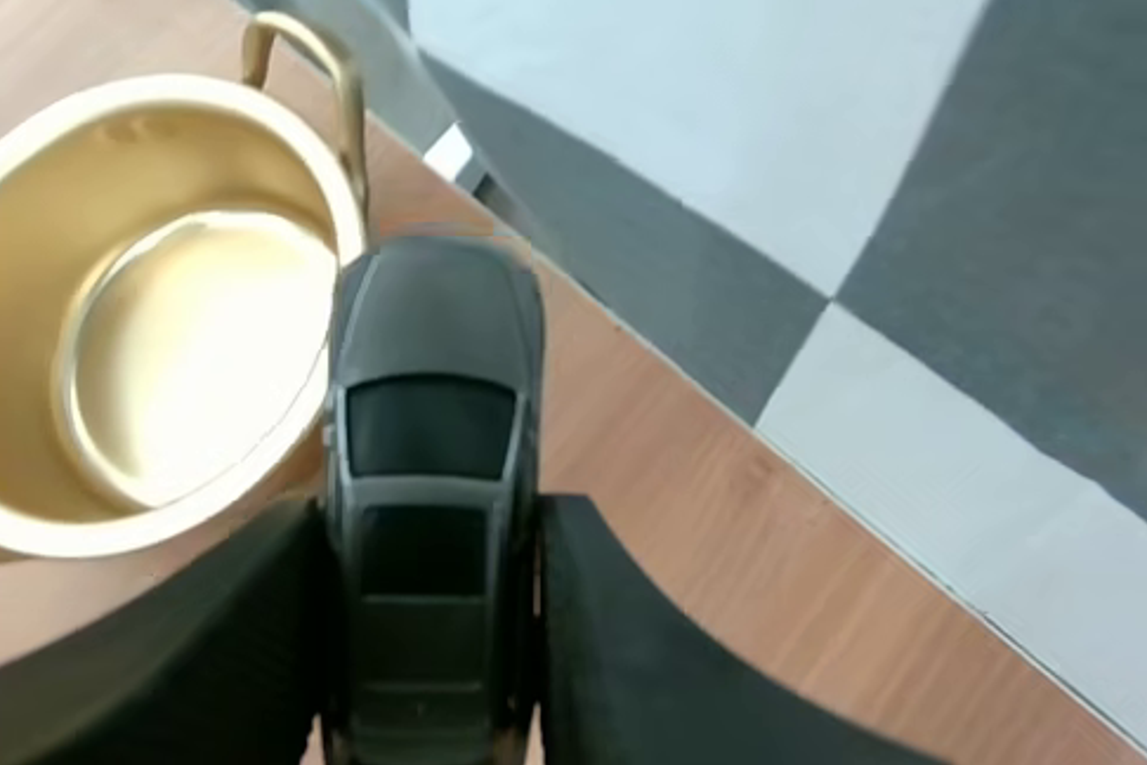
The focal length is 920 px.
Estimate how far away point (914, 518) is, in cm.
29.4
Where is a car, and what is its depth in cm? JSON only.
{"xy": [440, 327], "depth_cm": 11.2}
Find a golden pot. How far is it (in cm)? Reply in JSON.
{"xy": [140, 204], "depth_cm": 32.8}
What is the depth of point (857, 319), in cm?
24.8
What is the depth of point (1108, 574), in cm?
24.6
